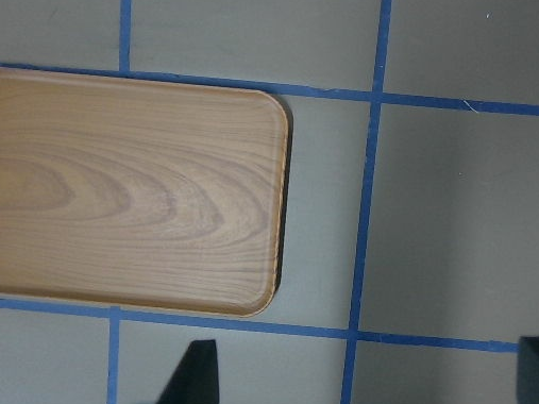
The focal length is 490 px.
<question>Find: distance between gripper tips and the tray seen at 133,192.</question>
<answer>I'd put it at 0.385 m.</answer>
